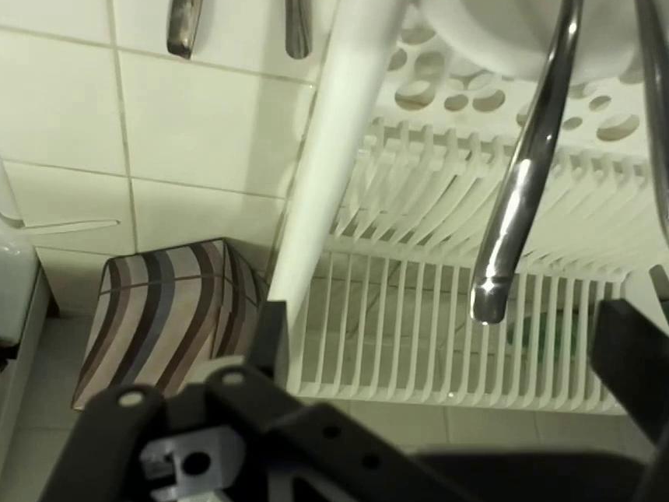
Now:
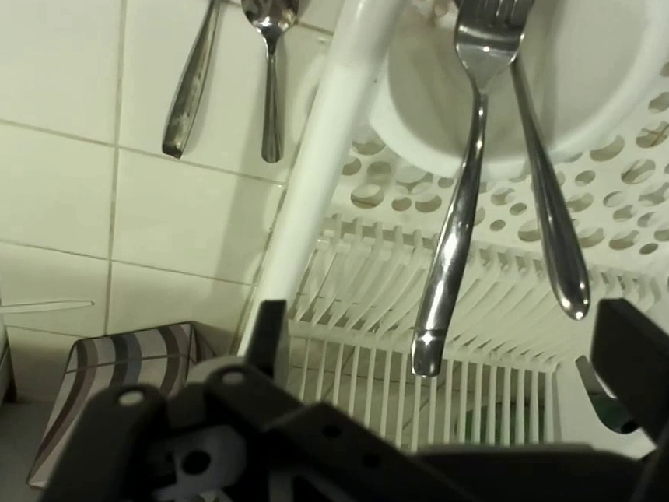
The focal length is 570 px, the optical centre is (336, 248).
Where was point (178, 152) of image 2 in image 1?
[186, 50]
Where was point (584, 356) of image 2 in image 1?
[659, 266]
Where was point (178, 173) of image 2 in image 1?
[190, 77]
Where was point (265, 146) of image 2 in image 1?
[290, 40]
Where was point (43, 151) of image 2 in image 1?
[34, 58]
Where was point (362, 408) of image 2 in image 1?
[411, 317]
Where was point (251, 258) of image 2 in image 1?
[283, 169]
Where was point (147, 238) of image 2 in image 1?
[165, 152]
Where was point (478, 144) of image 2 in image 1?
[570, 30]
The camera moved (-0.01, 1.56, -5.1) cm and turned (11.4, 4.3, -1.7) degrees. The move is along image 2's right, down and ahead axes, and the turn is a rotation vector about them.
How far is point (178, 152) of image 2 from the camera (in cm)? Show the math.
In image 1: (186, 50)
Lens distortion: small
With the camera's turn undone = (186, 50) rotated by (-11.4, -4.3, 1.7) degrees = (152, 163)
Disparity in x = 152 - 178 = -26 px
Pixels from centre = 152 - 336 = -184 px
Depth = (focal length × move right - pixels from centre × move ahead) / disparity = (570 × (-0.01) - (-184) × (-5.1)) / (-26) = (-5.7 - 938.4) / (-26) = -944.1 / (-26) = 36.3 cm
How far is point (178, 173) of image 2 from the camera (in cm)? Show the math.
In image 1: (190, 77)
Lens distortion: small
With the camera's turn undone = (190, 77) rotated by (-11.4, -4.3, 1.7) degrees = (154, 188)
Disparity in x = 154 - 178 = -24 px
Pixels from centre = 154 - 336 = -182 px
Depth = (focal length × move right - pixels from centre × move ahead) / disparity = (570 × (-0.01) - (-182) × (-5.1)) / (-24) = (-5.7 - 928.2) / (-24) = -933.9 / (-24) = 38.9 cm
